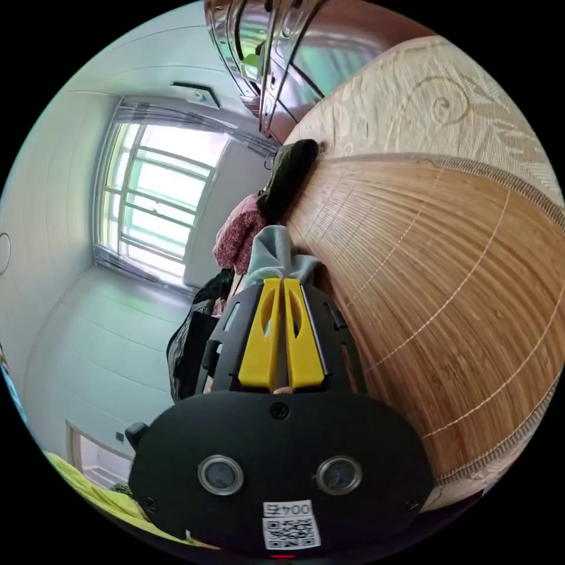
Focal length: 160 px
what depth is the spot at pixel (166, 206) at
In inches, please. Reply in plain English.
The z-distance from the camera to the spot at pixel (166, 206) is 76.6 in.

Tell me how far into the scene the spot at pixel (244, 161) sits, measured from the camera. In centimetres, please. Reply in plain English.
The range from the camera to the spot at pixel (244, 161) is 171.5 cm.

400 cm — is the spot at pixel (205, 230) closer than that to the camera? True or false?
true

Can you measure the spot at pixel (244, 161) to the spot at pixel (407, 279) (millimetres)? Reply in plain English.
A string stretched from the spot at pixel (244, 161) to the spot at pixel (407, 279) would measure 2323 mm.

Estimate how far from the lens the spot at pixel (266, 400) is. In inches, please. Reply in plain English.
The distance between the lens and the spot at pixel (266, 400) is 1.9 in.

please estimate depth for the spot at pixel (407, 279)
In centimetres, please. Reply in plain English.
The spot at pixel (407, 279) lies at roughly 11.3 cm from the camera.

